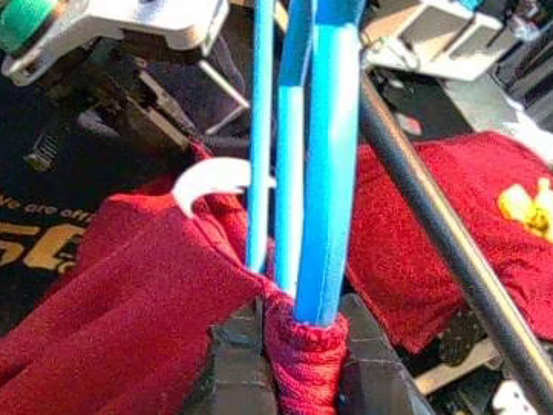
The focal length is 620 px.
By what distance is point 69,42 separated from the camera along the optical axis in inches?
10.40

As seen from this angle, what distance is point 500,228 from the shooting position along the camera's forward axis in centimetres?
129.6

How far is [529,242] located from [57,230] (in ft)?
3.48

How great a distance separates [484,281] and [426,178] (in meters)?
0.06

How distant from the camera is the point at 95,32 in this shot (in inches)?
10.10

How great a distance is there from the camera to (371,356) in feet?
0.26

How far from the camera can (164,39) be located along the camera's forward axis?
0.25 meters

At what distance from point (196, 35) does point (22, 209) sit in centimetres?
25.6

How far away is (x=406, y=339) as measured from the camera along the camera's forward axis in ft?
4.07

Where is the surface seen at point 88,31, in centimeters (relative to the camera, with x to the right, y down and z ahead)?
(-7.9, -7.3, 25.7)

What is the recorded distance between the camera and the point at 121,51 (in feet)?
0.88

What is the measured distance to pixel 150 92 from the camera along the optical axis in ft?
1.01

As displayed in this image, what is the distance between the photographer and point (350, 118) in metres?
0.07

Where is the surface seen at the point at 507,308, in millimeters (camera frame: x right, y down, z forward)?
(110, 49, 302)

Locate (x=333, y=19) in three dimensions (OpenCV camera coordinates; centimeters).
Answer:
(0.6, -2.1, 7.0)
